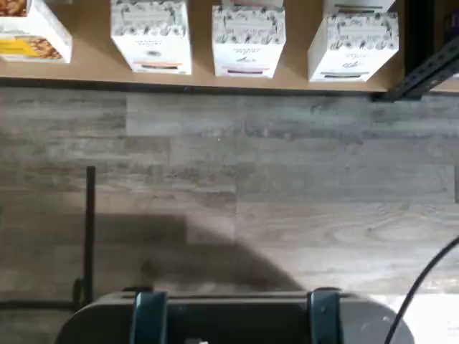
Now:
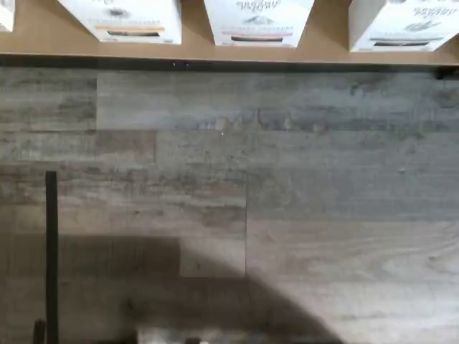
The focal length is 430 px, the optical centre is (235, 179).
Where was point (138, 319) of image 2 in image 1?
[154, 276]
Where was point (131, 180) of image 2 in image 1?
[151, 173]
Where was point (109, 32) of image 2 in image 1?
[142, 66]
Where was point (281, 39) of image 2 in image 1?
[261, 72]
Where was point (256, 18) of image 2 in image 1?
[245, 58]
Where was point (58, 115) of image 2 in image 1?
[97, 124]
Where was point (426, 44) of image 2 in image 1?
[359, 76]
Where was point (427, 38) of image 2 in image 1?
[359, 72]
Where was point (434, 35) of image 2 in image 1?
[363, 70]
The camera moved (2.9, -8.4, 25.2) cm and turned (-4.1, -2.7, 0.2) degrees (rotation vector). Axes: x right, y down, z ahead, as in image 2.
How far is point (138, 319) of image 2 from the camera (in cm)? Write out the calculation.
In image 1: (154, 276)
Lens distortion: small
Without the rotation = (154, 276) rotated by (4.1, 2.7, -0.2) degrees = (176, 244)
Disparity in y = 244 - 319 = -75 px
Pixels from centre = 244 - 179 = 65 px
Depth = (focal length * move down - pixels from centre * move ahead) / disparity = (430 * (-8.4) - 65 * 25.2) / (-75) = (-3612 - 1638) / (-75) = -5250 / (-75) = 70.0 cm
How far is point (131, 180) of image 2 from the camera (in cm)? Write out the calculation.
In image 1: (151, 173)
Lens distortion: small
Without the rotation = (151, 173) rotated by (4.1, 2.7, -0.2) degrees = (172, 143)
Disparity in x = 172 - 131 = 41 px
Pixels from centre = 172 - 235 = -63 px
Depth = (focal length * move right - pixels from centre * move ahead) / disparity = (430 * 2.9 - (-63) * 25.2) / 41 = (1247 - (-1587.6)) / 41 = 2834.6 / 41 = 69.1 cm
